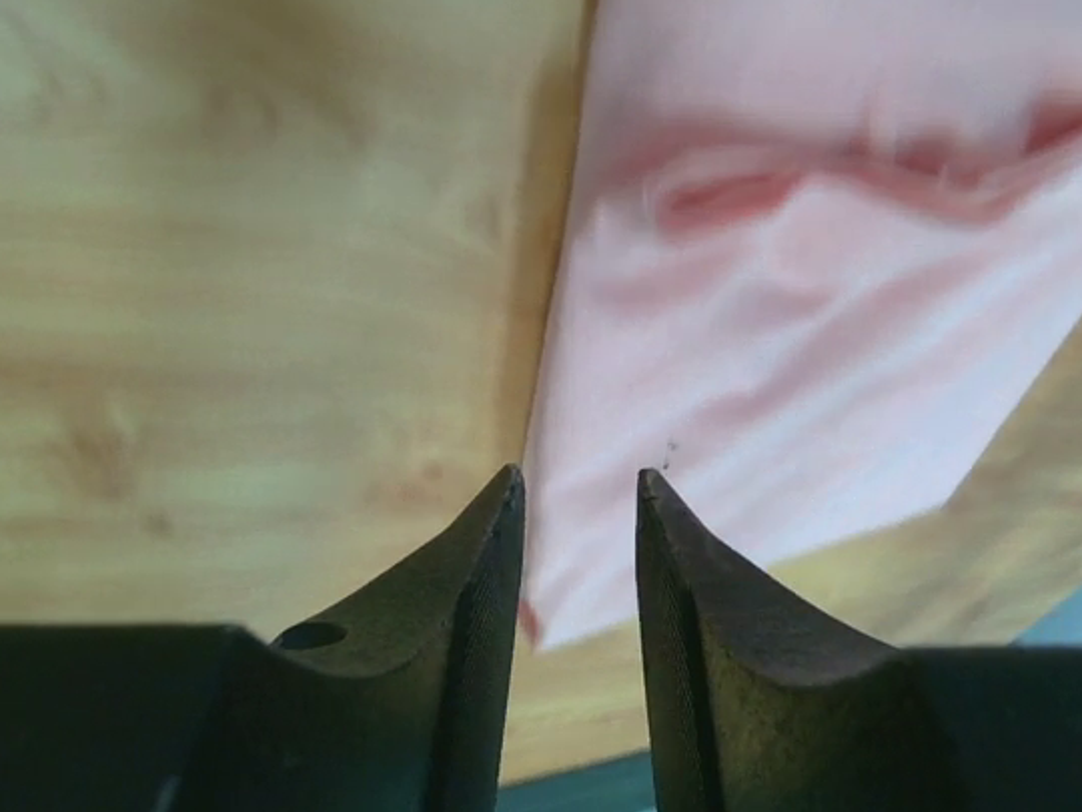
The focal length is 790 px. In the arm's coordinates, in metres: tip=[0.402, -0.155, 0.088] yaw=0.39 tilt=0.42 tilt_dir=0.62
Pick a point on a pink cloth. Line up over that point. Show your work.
Pink cloth: at (888, 121)
Spot straight below the gripper: (462, 268)
Offset right in the picture ≈ 0.111 m
Offset up in the picture ≈ 0.027 m
Picture right, in the arm's axes = (cos(yaw), sin(yaw)) = (cos(0.39), sin(0.39)) = (0.925, 0.380)
Picture up, in the arm's axes = (-sin(yaw), cos(yaw)) = (-0.380, 0.925)
Move = offset right × picture right + offset up × picture up = 0.111 × (0.925, 0.380) + 0.027 × (-0.380, 0.925) = (0.092, 0.067) m
New position = tip + move = (0.402, -0.155) + (0.092, 0.067) = (0.494, -0.088) m
Length of the move = √(0.092² + 0.067²) = 0.114 m
Already lined up (within 0.02 m)? 0.114 ≥ 0.02, so no
